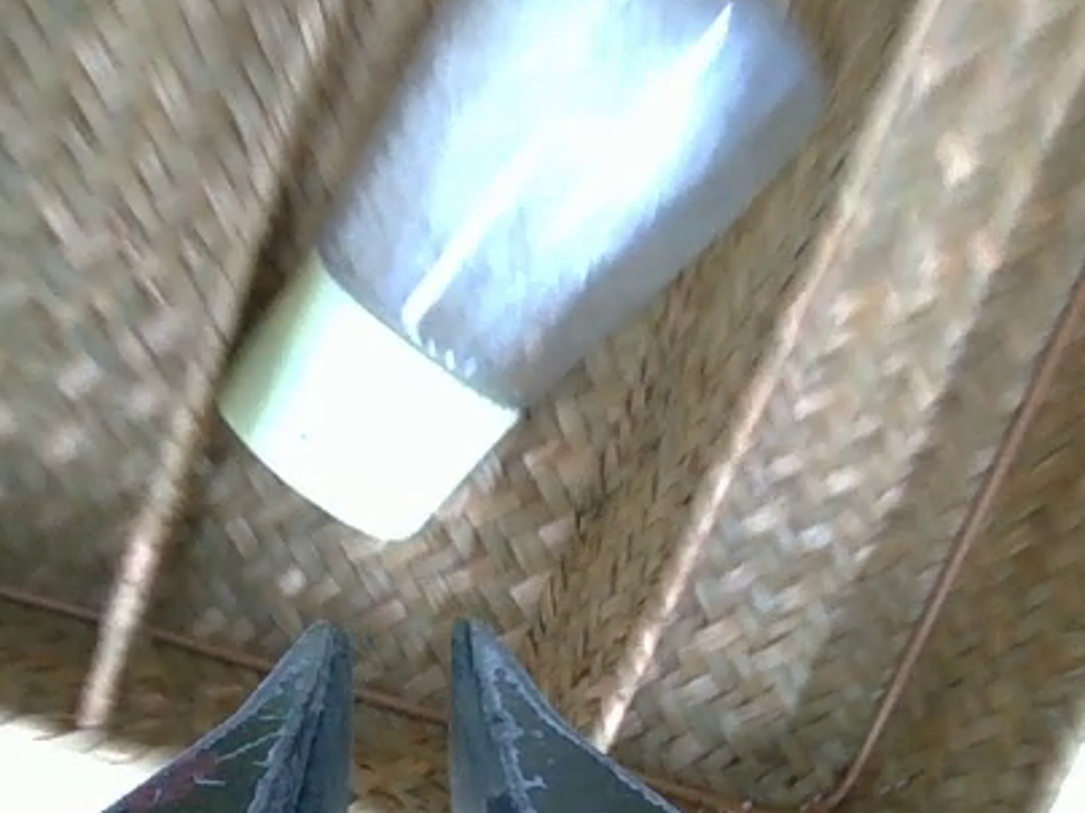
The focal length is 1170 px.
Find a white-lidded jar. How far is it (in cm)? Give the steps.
Location: (608, 105)
Edges: (387, 114), (619, 326)
Size in pixels = sqrt((619 - 387)^2 + (326 - 114)^2) = 314 px
Real size ≈ 5.3 cm
Distance = focal length * real size / size in pixels = 1170 * 5.3 / 314 = 19.7 cm
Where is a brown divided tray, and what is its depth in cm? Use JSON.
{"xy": [804, 543], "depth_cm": 26.2}
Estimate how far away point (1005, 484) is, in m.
0.26
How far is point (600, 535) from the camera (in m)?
0.24
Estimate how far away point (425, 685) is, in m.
0.26
